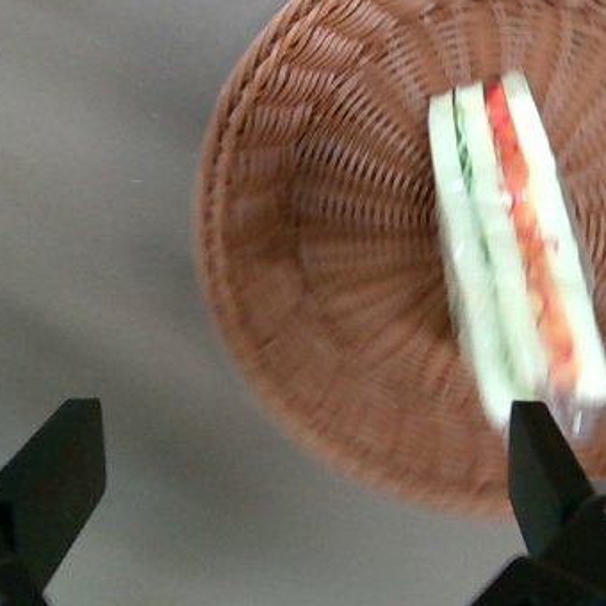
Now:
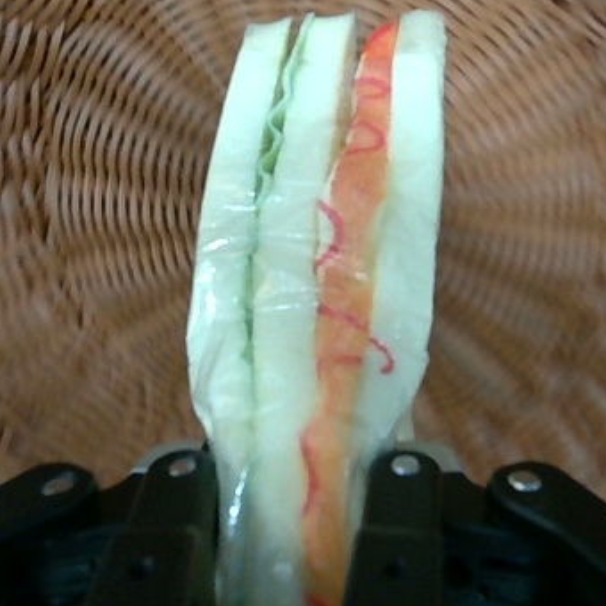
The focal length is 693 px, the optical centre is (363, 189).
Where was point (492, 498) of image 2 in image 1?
on the gripper
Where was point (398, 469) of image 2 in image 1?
on the gripper
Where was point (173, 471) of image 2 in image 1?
on the gripper
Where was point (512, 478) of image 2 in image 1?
on the gripper
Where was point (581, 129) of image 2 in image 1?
out of view
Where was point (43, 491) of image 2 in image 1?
on the gripper
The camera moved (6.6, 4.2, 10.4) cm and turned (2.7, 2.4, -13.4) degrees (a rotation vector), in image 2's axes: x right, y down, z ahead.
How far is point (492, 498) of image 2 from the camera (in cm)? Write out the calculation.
Same point in image 1: it moves with the camera, so can't triangulate
Depth by eye ≈ 11.1 cm
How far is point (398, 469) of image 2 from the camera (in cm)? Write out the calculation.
Same point in image 1: it moves with the camera, so can't triangulate
Depth by eye ≈ 11.6 cm
